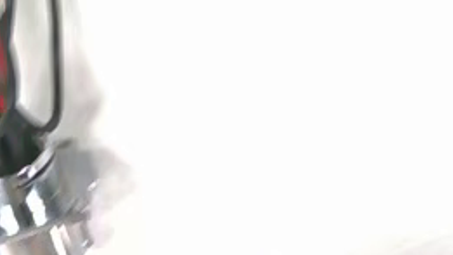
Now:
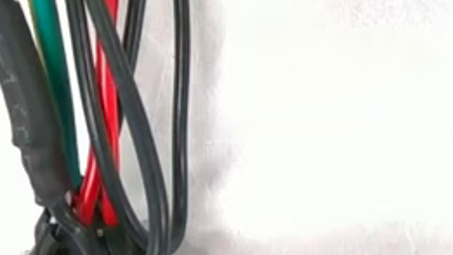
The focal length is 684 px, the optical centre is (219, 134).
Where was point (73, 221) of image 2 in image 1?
out of view
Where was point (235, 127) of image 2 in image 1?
[103, 72]
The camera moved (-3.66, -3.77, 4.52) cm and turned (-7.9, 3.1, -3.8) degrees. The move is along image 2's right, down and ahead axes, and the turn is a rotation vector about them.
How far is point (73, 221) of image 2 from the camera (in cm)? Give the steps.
Match in image 1: out of view, so can't triangulate
Depth ~ 8.1 cm
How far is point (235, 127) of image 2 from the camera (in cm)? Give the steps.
Match in image 1: (103, 72)
Lens distortion: small
With the camera's turn undone = (103, 72) rotated by (7.9, -3.1, 3.8) degrees = (69, -35)
Parallax in x = 69 - 235 = -166 px
Pixels from centre = 69 - 219 = -150 px
Depth = (focal length * move right - pixels from centre * move ahead) / parallax = (684 * (-3.66) - (-150) * 4.52) / (-166) = (-2503.44 - (-678)) / (-166) = -1825.44 / (-166) = 11.0 cm
